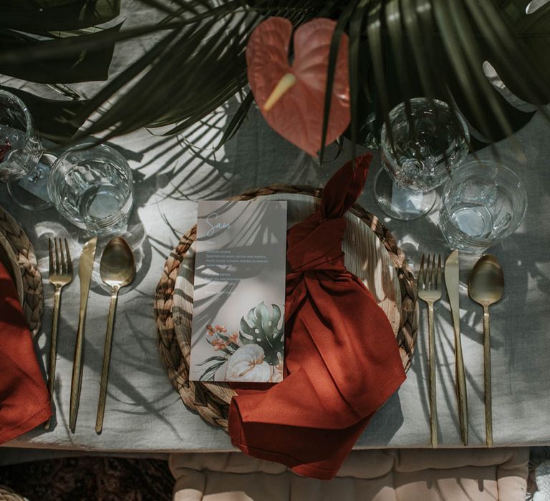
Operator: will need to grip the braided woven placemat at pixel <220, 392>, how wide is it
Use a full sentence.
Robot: To fit around the braided woven placemat at pixel <220, 392>, the fingers should spread 28.6 cm.
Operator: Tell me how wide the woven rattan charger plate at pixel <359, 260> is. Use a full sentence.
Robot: From the image, the width of the woven rattan charger plate at pixel <359, 260> is estimated at 28.1 cm.
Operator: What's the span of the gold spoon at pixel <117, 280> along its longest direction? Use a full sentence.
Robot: The span of the gold spoon at pixel <117, 280> along its longest direction is 22.6 cm.
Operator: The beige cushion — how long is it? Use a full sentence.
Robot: Measured end to end, the beige cushion is approximately 42.7 cm.
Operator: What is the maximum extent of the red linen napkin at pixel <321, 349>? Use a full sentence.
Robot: Lengthwise, the red linen napkin at pixel <321, 349> comes in at around 33.2 cm.
